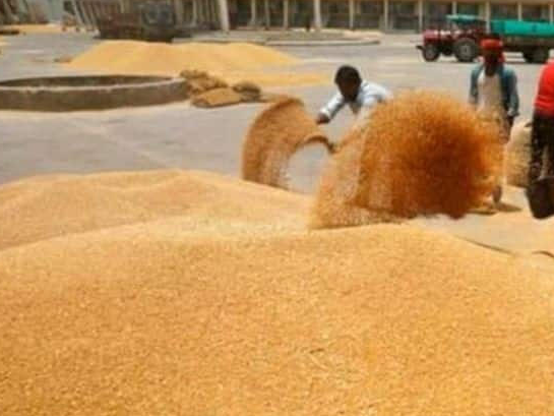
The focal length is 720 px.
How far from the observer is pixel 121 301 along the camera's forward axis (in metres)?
2.57

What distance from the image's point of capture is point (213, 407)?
2197 millimetres

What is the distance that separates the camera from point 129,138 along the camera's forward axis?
9.05 meters

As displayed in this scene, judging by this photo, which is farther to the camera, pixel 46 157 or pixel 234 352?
pixel 46 157

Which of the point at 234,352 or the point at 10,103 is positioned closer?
the point at 234,352

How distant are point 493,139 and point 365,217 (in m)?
0.84

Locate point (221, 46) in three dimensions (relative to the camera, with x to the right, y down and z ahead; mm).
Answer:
(-1667, -4848, 21922)

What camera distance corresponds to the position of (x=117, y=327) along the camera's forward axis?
2.45 meters

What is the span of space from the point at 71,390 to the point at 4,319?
0.44m

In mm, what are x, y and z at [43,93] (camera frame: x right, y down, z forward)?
(-3603, -1776, 11493)

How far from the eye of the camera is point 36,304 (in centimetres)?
258

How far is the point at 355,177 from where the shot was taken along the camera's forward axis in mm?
3593

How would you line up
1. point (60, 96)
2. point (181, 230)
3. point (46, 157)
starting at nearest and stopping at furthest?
point (181, 230), point (46, 157), point (60, 96)

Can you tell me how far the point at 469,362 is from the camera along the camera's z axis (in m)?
2.36

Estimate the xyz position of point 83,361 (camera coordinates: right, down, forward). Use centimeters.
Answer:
(-60, 48, 231)

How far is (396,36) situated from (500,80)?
48130 millimetres

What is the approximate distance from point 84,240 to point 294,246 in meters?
0.92

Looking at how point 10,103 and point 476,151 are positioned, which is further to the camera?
point 10,103

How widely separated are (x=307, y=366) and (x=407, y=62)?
73.9ft

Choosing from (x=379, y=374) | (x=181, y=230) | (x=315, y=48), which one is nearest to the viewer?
(x=379, y=374)

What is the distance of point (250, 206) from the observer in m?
4.55

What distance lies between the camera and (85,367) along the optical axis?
2.30m

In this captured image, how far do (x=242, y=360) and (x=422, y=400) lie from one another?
59 cm
